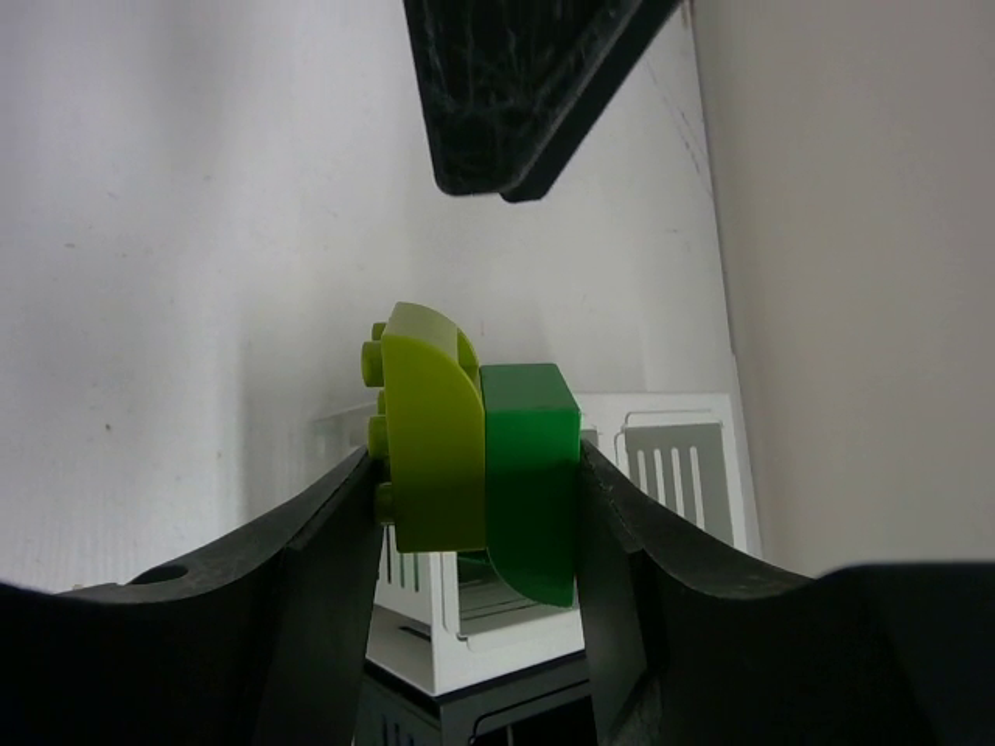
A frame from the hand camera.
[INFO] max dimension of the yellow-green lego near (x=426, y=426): 5 centimeters.
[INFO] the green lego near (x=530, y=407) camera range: 12 centimeters.
